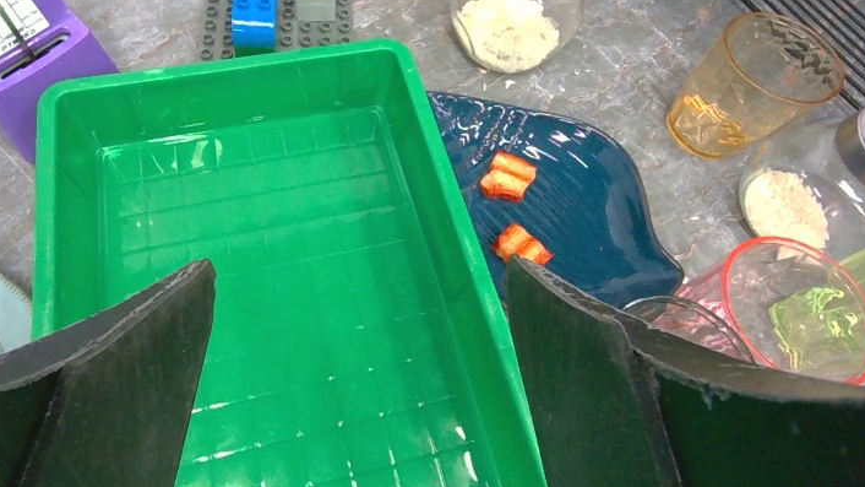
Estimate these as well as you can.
To avoid the amber cup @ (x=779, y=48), the gripper should sidestep left.
To reach the amber cup, the green tray @ (x=260, y=162) would have to move horizontally in the image, toward the right.
The answer for where the green tray @ (x=260, y=162) is vertically in the image relative to the amber cup is down.
